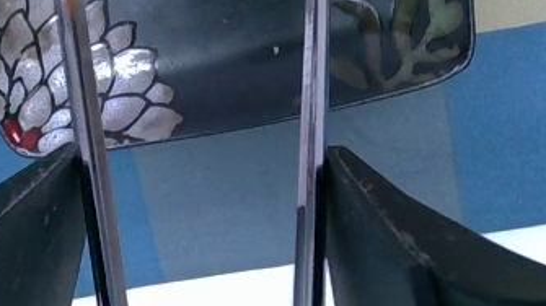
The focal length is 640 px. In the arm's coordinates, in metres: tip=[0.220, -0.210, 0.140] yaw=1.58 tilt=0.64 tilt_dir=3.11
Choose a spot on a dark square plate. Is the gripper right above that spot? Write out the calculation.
Dark square plate: at (198, 7)
Going straight down, the gripper lands at: (209, 58)
Error right in the image ~ -0.004 m
Error up in the image ~ 0.021 m
Image right, in the arm's axes = (cos(yaw), sin(yaw)) = (cos(1.58), sin(1.58)) = (-0.009, 1.000)
Image up, in the arm's axes = (-sin(yaw), cos(yaw)) = (-1.000, -0.009)
Move = error right * image right + error up * image up = -0.004 * (-0.009, 1.000) + 0.021 * (-1.000, -0.009) = (-0.021, -0.004) m
New position = tip + move = (0.220, -0.210) + (-0.021, -0.004) = (0.199, -0.214) m
Distance to move = sqrt((-0.021)**2 + (-0.004)**2) = 0.021 m
Lined up (within 0.02 m)? 0.021 >= 0.02, so no
